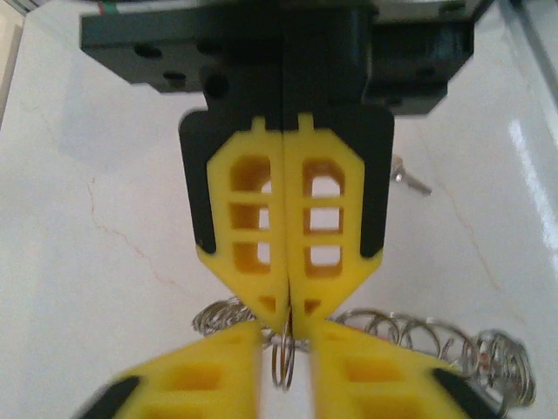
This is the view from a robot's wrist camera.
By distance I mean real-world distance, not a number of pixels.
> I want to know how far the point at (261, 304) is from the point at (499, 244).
approx. 0.227 metres
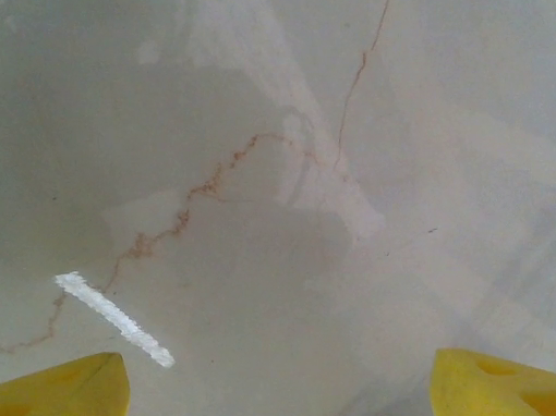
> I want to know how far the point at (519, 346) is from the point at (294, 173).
approx. 0.162 metres
